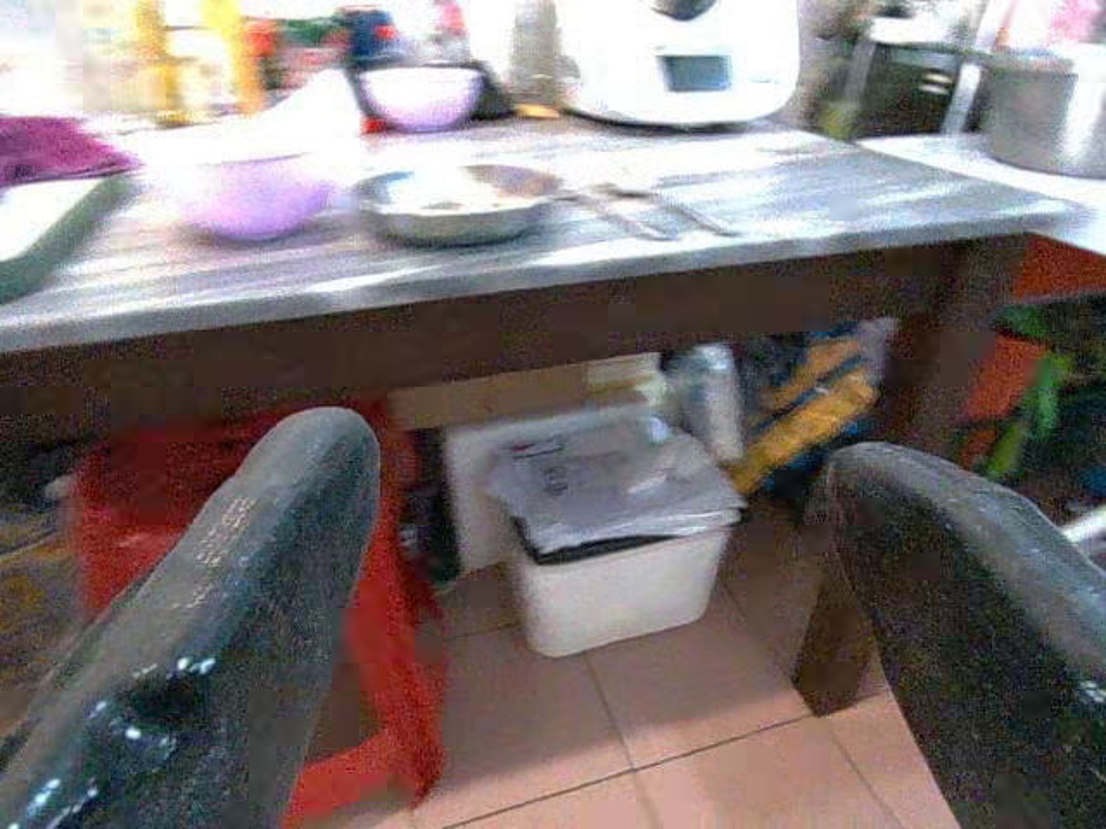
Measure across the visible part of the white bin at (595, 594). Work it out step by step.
True size ≈ 29.3 cm
Edges: (517, 599), (710, 588)
Size in the image = √((710 − 517)² + (599 − 588)²) = 193 px
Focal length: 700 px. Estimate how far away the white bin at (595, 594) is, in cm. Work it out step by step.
Distance = focal length × true size ÷ size in the image = 700 × 29.3 ÷ 193 = 106.3 cm
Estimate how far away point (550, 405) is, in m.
1.110
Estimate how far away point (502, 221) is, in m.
0.453
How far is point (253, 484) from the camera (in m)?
0.075
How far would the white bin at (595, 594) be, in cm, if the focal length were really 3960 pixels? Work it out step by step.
Distance = focal length × true size ÷ size in the image = 3960 × 29.3 ÷ 193 = 601.2 cm
